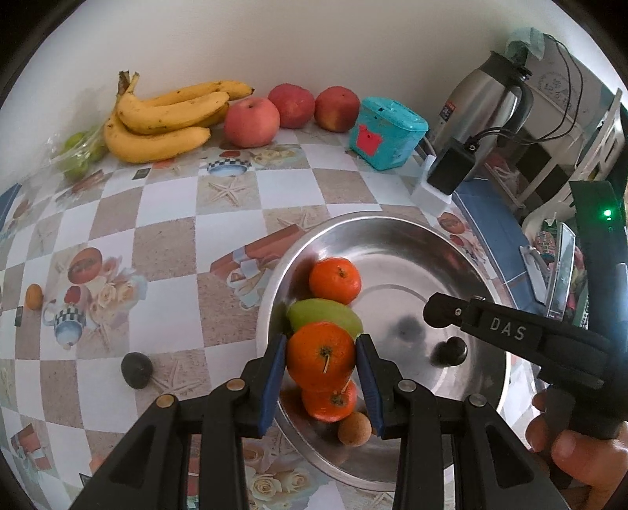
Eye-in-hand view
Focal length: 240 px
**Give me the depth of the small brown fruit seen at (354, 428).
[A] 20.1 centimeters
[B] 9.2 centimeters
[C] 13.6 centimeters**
[C] 13.6 centimeters

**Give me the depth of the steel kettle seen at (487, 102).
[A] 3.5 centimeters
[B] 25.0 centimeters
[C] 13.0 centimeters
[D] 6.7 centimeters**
[B] 25.0 centimeters

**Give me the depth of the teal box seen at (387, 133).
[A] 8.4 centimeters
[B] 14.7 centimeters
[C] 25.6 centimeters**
[C] 25.6 centimeters

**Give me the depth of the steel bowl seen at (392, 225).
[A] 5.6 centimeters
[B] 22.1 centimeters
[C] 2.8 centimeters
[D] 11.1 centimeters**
[B] 22.1 centimeters

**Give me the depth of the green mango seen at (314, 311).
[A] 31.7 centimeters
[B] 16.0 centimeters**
[B] 16.0 centimeters

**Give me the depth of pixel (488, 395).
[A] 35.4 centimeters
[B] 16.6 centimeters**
[B] 16.6 centimeters

